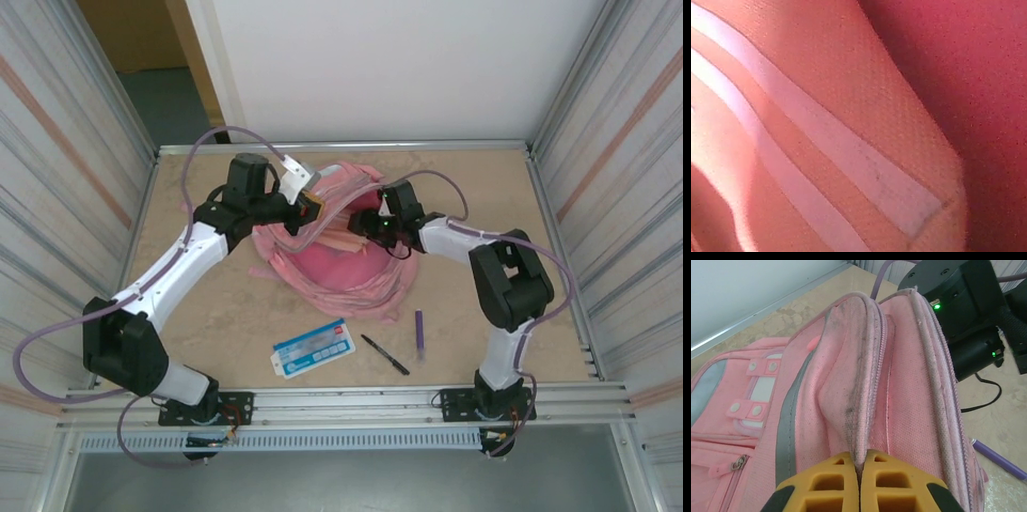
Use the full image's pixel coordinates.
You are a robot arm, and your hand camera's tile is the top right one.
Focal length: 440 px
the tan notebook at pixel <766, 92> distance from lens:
0.083 m
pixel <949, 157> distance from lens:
0.070 m
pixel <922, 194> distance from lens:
0.067 m
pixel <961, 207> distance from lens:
0.068 m
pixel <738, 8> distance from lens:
0.090 m
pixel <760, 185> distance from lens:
0.085 m
